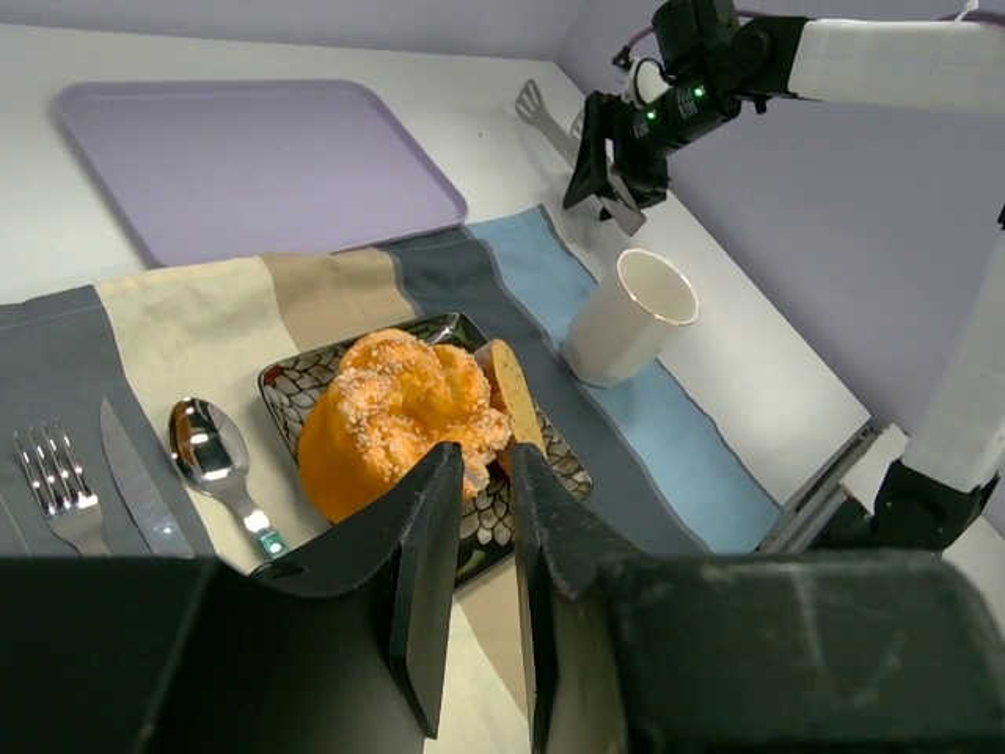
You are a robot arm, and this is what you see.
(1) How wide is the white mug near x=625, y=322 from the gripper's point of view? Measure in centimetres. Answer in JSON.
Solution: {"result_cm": 7.5}
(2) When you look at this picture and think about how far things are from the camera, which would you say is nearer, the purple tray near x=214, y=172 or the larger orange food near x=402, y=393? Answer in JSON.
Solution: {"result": "larger orange food"}
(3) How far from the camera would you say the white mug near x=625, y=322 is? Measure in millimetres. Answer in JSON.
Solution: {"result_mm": 499}
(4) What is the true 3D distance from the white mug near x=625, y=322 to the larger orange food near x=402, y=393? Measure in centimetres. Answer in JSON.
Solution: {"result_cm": 21.5}
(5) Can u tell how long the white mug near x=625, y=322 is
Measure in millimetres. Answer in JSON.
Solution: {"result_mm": 127}
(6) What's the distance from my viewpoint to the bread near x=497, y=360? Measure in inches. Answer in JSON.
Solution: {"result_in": 17.2}
